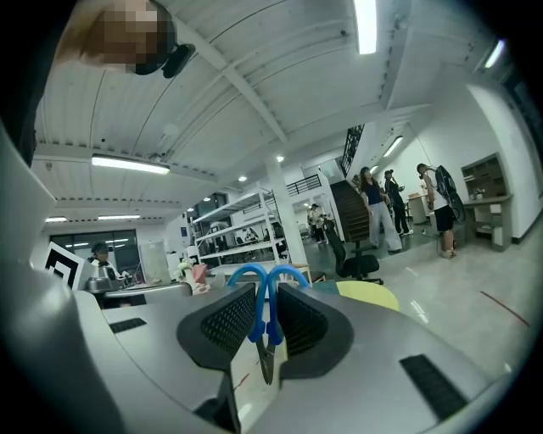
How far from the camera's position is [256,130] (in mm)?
1877

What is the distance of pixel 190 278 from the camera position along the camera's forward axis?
1.232m

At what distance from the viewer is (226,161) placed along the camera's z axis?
2.466 metres

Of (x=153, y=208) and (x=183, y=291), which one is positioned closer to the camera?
(x=183, y=291)

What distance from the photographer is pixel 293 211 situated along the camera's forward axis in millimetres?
2240

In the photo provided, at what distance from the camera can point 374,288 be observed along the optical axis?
0.560m

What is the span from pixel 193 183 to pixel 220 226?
1.371 metres

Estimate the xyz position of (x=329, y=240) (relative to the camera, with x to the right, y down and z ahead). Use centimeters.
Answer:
(77.2, 27.4, 153.3)

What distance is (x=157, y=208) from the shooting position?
3034 millimetres

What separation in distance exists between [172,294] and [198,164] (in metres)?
2.762

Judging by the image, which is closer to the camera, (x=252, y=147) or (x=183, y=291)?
(x=183, y=291)

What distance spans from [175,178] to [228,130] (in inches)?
64.41

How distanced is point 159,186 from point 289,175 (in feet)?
22.208

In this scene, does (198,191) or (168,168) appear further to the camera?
(198,191)

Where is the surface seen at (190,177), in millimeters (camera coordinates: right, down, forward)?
(-1565, -826, 2247)

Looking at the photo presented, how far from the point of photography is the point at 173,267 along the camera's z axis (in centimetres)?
392.3

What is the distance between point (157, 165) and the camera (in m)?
1.405
